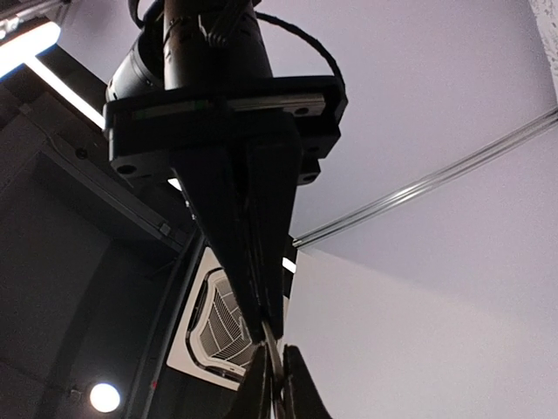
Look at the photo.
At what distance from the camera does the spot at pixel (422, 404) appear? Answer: around 44.9 cm
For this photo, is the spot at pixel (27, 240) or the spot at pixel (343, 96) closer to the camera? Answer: the spot at pixel (343, 96)
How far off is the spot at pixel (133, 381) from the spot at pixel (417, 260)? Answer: around 187.8 cm
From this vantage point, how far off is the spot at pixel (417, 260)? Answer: around 67.7 cm
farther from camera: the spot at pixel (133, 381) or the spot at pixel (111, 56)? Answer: the spot at pixel (133, 381)
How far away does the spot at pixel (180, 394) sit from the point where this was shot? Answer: around 231.0 cm
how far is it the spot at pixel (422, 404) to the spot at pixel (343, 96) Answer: around 60.8 cm
